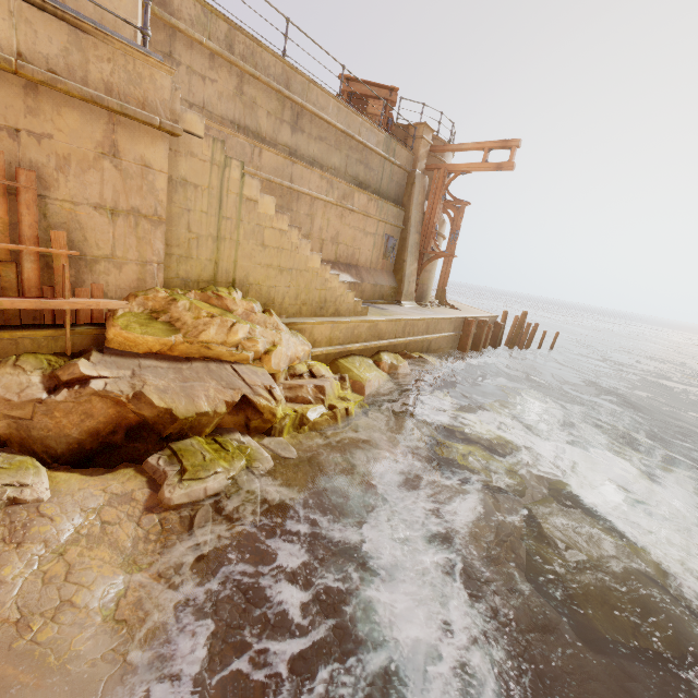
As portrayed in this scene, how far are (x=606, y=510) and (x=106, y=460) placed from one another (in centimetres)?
730

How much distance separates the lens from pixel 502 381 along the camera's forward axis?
15.1 m

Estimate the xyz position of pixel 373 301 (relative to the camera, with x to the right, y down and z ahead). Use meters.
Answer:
(0.93, -1.81, 13.29)

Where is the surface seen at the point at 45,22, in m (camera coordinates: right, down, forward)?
(-3.11, -3.35, 3.58)

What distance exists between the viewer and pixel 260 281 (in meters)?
6.56

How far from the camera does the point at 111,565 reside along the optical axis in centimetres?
309

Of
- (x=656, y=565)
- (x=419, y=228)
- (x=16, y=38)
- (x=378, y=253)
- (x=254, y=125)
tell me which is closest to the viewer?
(x=16, y=38)

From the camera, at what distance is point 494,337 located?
1808 centimetres

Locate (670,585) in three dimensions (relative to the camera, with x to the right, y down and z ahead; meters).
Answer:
(4.07, 2.99, 4.42)

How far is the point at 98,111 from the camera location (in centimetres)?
409

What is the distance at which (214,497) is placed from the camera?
4.12 metres

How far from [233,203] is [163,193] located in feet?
3.77

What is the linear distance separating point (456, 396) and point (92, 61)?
37.8 ft

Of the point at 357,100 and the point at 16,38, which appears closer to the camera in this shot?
the point at 16,38

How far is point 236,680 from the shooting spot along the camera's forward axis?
106 inches

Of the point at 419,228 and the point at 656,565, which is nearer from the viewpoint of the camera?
the point at 656,565

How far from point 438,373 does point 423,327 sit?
169 centimetres

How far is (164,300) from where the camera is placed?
5168 millimetres

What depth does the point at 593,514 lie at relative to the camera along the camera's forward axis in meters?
5.55

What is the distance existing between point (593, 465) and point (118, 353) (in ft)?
31.3

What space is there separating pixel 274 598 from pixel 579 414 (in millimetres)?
12682

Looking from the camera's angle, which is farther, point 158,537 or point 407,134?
point 407,134

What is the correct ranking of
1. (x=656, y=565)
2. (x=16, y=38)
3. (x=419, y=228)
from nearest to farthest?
(x=16, y=38) < (x=656, y=565) < (x=419, y=228)
